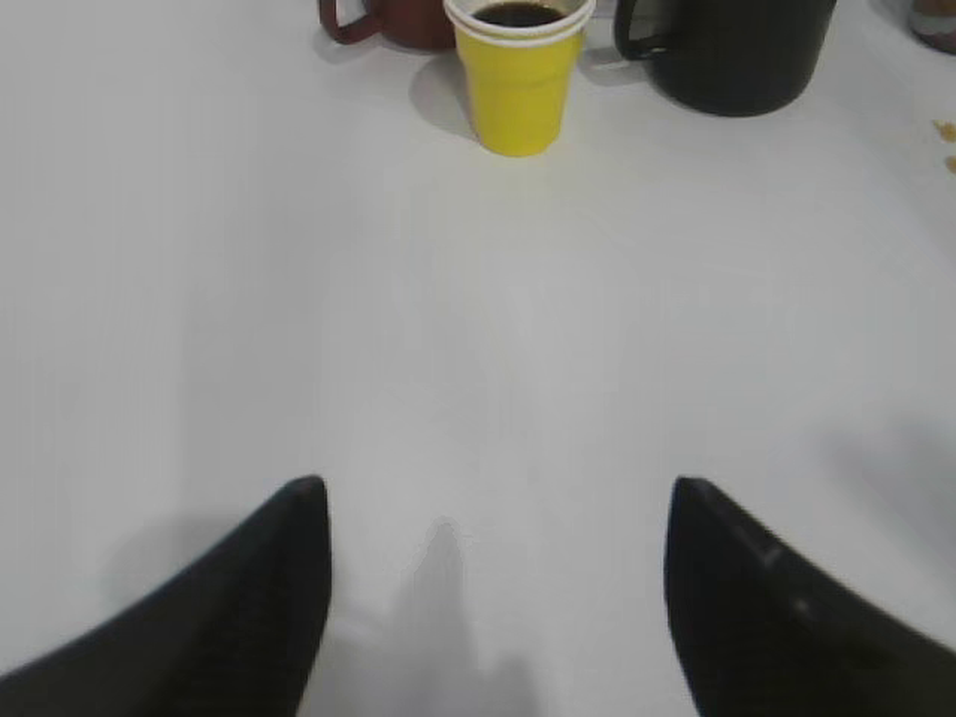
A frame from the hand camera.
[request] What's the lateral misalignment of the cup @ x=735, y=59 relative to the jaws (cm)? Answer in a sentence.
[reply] The arm's lateral step to align the jaws with the cup @ x=735, y=59 is 12.7 cm right.
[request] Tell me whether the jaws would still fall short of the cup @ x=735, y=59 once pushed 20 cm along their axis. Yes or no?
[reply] yes
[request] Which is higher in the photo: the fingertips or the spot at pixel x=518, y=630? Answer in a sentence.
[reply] The fingertips are higher in the photo.
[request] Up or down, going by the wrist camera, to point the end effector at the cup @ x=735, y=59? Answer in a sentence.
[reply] From the wrist cam's viewpoint, getting the tool on the cup @ x=735, y=59 means going up.
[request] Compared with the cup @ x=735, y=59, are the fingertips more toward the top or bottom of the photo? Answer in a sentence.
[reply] The fingertips are closer to the bottom edge than the cup @ x=735, y=59.
